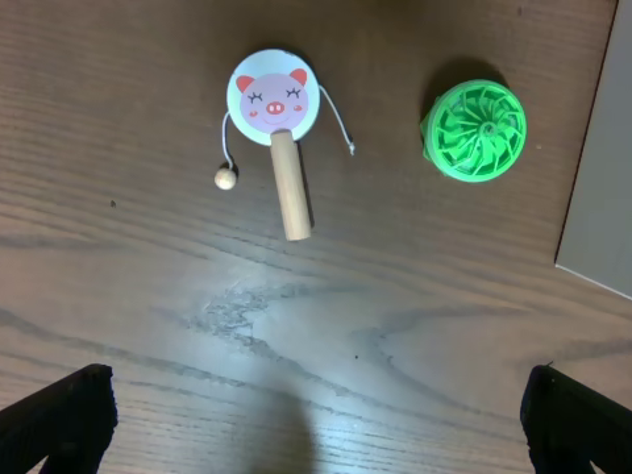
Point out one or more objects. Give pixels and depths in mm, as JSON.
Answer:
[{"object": "pig-face rattle drum", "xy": [271, 113], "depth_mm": 228}, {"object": "ball", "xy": [474, 129], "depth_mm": 216}]

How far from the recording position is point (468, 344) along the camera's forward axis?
10.60 inches

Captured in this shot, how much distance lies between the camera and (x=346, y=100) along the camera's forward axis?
239mm

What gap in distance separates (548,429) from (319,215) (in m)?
0.179

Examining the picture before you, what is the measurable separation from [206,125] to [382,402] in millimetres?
202

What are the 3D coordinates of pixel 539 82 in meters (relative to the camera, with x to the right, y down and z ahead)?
(0.126, -0.087, 0.240)

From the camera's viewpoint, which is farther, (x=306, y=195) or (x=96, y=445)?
(x=306, y=195)

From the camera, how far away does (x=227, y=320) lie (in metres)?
0.261

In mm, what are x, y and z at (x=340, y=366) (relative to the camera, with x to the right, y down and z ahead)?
(15, 82, 269)

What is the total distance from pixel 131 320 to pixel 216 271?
0.062 metres

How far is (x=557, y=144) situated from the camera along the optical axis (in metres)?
0.247

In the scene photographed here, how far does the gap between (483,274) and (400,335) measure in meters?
0.063

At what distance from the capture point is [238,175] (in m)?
0.245

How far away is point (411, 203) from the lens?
25.1cm

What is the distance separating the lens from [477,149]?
21.9 cm

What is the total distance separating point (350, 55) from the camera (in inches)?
9.24

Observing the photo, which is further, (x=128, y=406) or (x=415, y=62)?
(x=128, y=406)

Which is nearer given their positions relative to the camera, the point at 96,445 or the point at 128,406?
the point at 96,445
